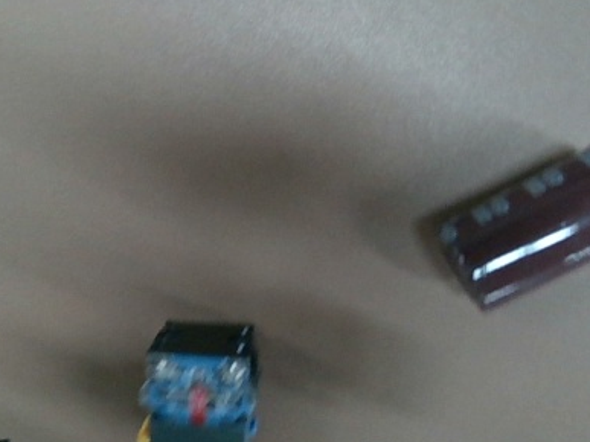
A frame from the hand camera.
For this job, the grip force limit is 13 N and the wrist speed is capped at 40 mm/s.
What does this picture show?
A blurry view of a plain surface with a shiny dark-brown cylinder at the right and a small blue and black part with a red spot near the bottom.
Estimate how far from the lens the dark capacitor at (545, 226) is. Round it.
7 inches
What is the distance between the camera and the surface at (168, 157)? Round it.
8 inches
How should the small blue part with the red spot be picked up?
Gently, by its sides.
How far does the surface at (131, 425) lie from the point of view of this shot? Round it.
8 inches
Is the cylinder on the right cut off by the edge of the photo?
Yes, part of it runs past the right edge.
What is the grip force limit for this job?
The grip force limit is 13 N.
